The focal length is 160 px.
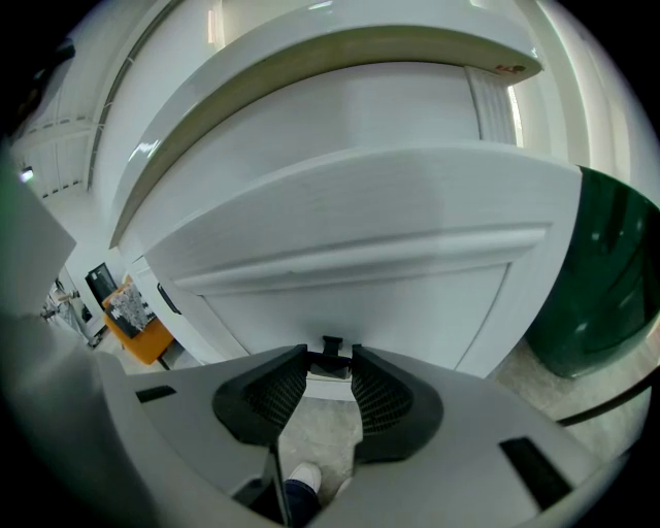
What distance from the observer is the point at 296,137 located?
0.361ft

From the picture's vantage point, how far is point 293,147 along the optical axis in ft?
0.380

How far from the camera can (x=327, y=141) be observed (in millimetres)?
109

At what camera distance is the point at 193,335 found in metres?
0.396

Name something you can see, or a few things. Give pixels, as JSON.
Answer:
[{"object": "drawer", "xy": [361, 289]}]

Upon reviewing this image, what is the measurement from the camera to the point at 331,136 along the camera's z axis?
106mm

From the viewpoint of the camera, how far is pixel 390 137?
100mm

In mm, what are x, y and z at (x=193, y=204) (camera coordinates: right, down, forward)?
(-186, -90, 159)

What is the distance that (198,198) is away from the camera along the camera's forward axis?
0.154 meters

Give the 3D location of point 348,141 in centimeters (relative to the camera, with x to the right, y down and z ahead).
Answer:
(1.5, -10.9, 10.7)

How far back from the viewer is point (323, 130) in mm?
104
